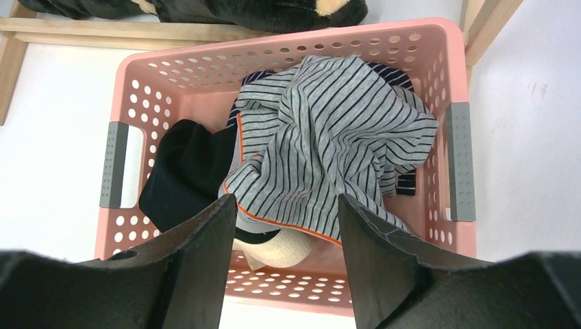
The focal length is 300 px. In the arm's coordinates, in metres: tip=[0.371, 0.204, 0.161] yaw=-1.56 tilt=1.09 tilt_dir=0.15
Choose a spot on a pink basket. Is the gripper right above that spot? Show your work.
Pink basket: pixel (288, 42)
Where the gripper would land: (310, 205)
Offset right in the image ≈ -0.017 m
Offset up in the image ≈ 0.133 m
Image right, in the arm's axes = (cos(yaw), sin(yaw)) = (cos(-1.56), sin(-1.56)) = (0.011, -1.000)
Image up, in the arm's axes = (-sin(yaw), cos(yaw)) = (1.000, 0.011)
Move = offset right × image right + offset up × image up = -0.017 × (0.011, -1.000) + 0.133 × (1.000, 0.011) = (0.133, 0.018) m
New position = tip + move = (0.371, 0.204) + (0.133, 0.018) = (0.504, 0.222) m
Distance to move = √(0.133² + 0.018²) = 0.134 m
Lined up (within 0.02 m)? 0.134 ≥ 0.02, so no
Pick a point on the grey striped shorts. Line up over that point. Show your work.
Grey striped shorts: pixel (329, 137)
Where the gripper would land: (310, 205)
Offset right in the image ≈ 0.018 m
Offset up in the image ≈ 0.041 m
Image right, in the arm's axes = (cos(yaw), sin(yaw)) = (cos(-1.56), sin(-1.56)) = (0.011, -1.000)
Image up, in the arm's axes = (-sin(yaw), cos(yaw)) = (1.000, 0.011)
Move = offset right × image right + offset up × image up = 0.018 × (0.011, -1.000) + 0.041 × (1.000, 0.011) = (0.041, -0.018) m
New position = tip + move = (0.371, 0.204) + (0.041, -0.018) = (0.412, 0.186) m
Distance to move = √(0.041² + (-0.018)²) = 0.045 m
Lined up to begin with (within 0.02 m)? 0.045 ≥ 0.02, so no
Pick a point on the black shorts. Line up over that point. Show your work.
Black shorts: pixel (181, 171)
Where the gripper would land: (310, 205)
Offset right in the image ≈ -0.106 m
Offset up in the image ≈ 0.029 m
Image right, in the arm's axes = (cos(yaw), sin(yaw)) = (cos(-1.56), sin(-1.56)) = (0.011, -1.000)
Image up, in the arm's axes = (-sin(yaw), cos(yaw)) = (1.000, 0.011)
Move = offset right × image right + offset up × image up = -0.106 × (0.011, -1.000) + 0.029 × (1.000, 0.011) = (0.028, 0.106) m
New position = tip + move = (0.371, 0.204) + (0.028, 0.106) = (0.399, 0.310) m
Distance to move = √(0.028² + 0.106²) = 0.110 m
Lined up to begin with (within 0.02 m)? 0.110 ≥ 0.02, so no
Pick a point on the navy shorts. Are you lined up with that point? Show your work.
Navy shorts: pixel (405, 184)
Where the gripper would land: (310, 205)
Offset right in the image ≈ 0.075 m
Offset up in the image ≈ 0.022 m
Image right, in the arm's axes = (cos(yaw), sin(yaw)) = (cos(-1.56), sin(-1.56)) = (0.011, -1.000)
Image up, in the arm's axes = (-sin(yaw), cos(yaw)) = (1.000, 0.011)
Move = offset right × image right + offset up × image up = 0.075 × (0.011, -1.000) + 0.022 × (1.000, 0.011) = (0.023, -0.075) m
New position = tip + move = (0.371, 0.204) + (0.023, -0.075) = (0.394, 0.129) m
Distance to move = √(0.023² + (-0.075)²) = 0.078 m
Lined up (within 0.02 m)? 0.078 ≥ 0.02, so no
